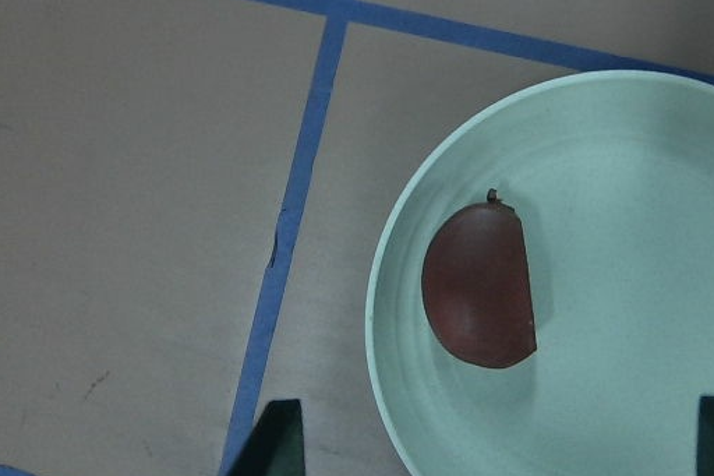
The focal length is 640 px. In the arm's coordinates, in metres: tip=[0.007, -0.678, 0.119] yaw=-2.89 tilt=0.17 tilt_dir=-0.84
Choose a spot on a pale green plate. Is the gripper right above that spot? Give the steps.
Pale green plate: pixel (703, 258)
Spot straight below the gripper: (496, 347)
Offset right in the picture ≈ 0.086 m
Offset up in the picture ≈ 0.030 m
Picture right, in the arm's axes = (cos(yaw), sin(yaw)) = (cos(-2.89), sin(-2.89)) = (-0.969, -0.249)
Picture up, in the arm's axes = (-sin(yaw), cos(yaw)) = (0.249, -0.969)
Move = offset right · picture right + offset up · picture up = 0.086 · (-0.969, -0.249) + 0.030 · (0.249, -0.969) = (-0.076, -0.050) m
New position = tip + move = (0.007, -0.678) + (-0.076, -0.050) = (-0.069, -0.728) m
Distance to move = √((-0.076)² + (-0.050)²) = 0.091 m
Lined up (within 0.02 m)? 0.091 ≥ 0.02, so no
